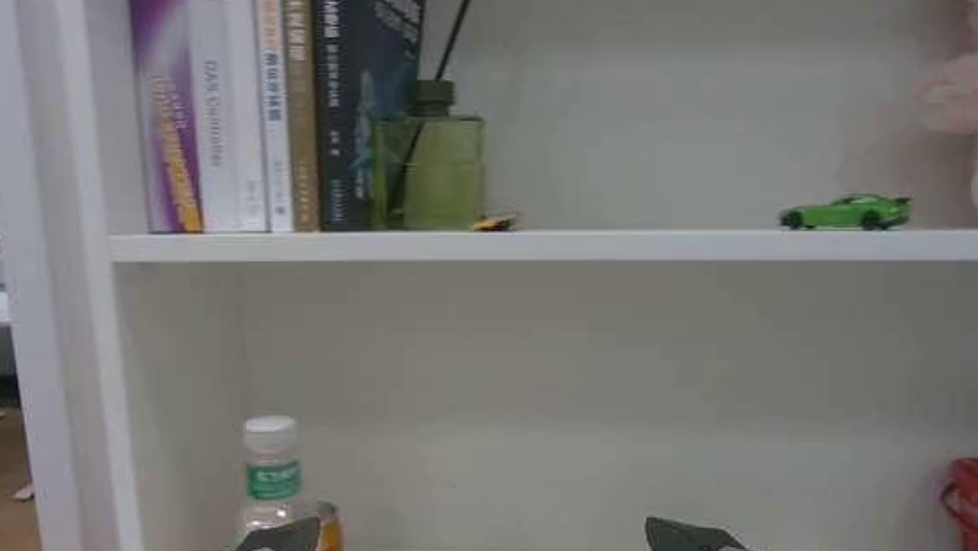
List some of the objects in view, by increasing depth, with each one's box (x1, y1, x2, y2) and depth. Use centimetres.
green toy car: [781, 194, 911, 231], 46.7 cm
clear plastic bottle: [238, 416, 305, 542], 53.0 cm
green glass bottle: [373, 80, 485, 229], 56.2 cm

